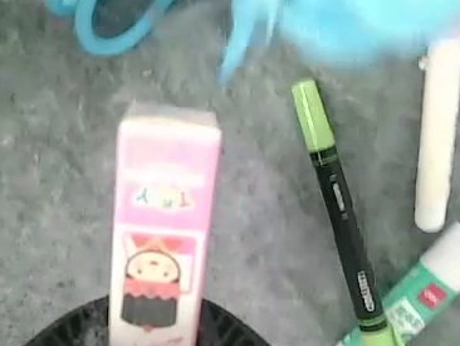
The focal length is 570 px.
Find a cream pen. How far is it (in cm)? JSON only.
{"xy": [439, 127], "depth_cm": 21.2}
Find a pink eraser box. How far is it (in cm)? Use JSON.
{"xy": [162, 253], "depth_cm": 10.9}
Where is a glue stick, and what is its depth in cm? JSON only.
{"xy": [415, 301], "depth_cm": 22.9}
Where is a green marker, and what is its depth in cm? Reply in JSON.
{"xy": [352, 253], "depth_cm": 21.9}
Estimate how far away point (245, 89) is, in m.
0.212
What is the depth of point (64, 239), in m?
0.230
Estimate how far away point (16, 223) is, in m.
0.227
